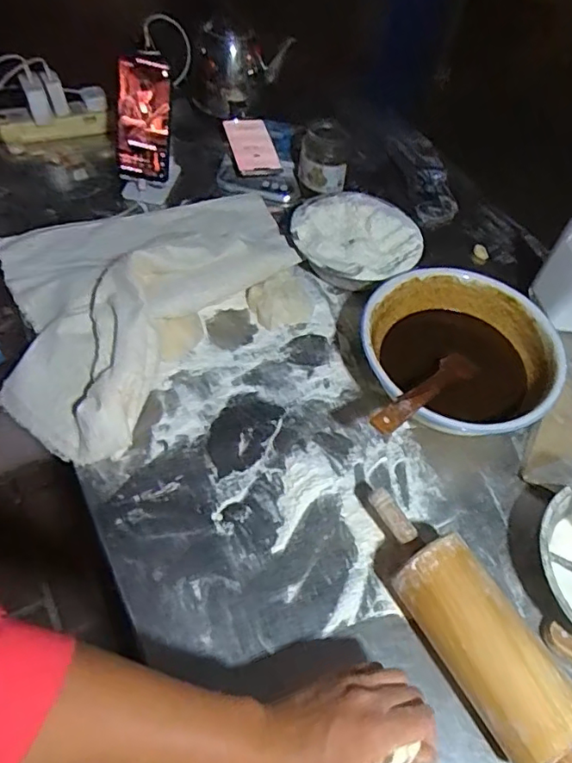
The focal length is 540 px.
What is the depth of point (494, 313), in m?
0.652
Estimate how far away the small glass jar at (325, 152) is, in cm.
85.9
